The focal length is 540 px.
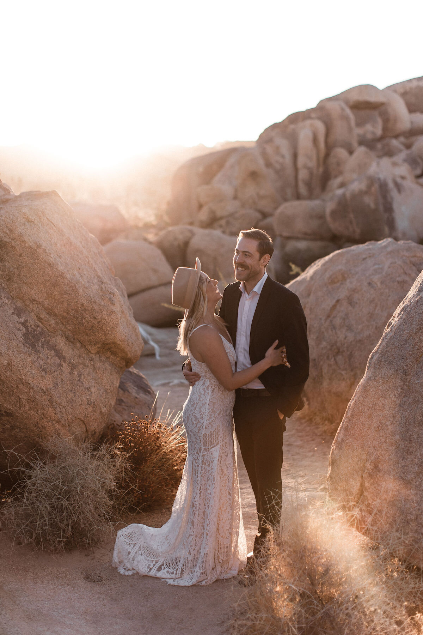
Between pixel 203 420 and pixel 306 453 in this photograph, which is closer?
pixel 203 420

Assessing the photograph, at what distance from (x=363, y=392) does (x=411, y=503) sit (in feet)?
2.39

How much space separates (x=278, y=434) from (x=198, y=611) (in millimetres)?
1167

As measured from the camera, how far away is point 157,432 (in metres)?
4.91

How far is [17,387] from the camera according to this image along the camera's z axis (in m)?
4.02

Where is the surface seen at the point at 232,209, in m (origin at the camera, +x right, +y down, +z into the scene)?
(0.90, -4.65, 23.02)

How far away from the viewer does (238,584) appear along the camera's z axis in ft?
11.4

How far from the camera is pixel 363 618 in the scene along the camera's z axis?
2.63 meters

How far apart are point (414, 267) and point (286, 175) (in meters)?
17.6

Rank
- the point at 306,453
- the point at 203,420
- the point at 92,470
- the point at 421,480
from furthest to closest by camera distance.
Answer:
the point at 306,453, the point at 92,470, the point at 203,420, the point at 421,480

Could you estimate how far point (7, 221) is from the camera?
4.14 metres

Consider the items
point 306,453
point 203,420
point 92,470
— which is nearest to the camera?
point 203,420

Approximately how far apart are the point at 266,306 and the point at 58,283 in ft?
5.90

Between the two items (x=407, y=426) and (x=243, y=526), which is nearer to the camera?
(x=407, y=426)

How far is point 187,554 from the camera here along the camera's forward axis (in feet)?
11.8

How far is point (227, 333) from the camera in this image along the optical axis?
3625 mm

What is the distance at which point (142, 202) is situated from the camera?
4834 centimetres

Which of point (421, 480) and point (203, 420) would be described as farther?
point (203, 420)

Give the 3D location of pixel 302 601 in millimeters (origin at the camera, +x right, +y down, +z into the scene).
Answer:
(456, 1420, 2686)

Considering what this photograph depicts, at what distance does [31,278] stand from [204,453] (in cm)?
195

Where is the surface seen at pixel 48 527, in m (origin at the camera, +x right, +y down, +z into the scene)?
(-1.18, 1.52, 3.90)

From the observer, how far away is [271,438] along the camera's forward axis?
3.52 metres

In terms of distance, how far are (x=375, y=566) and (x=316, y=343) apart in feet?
13.6
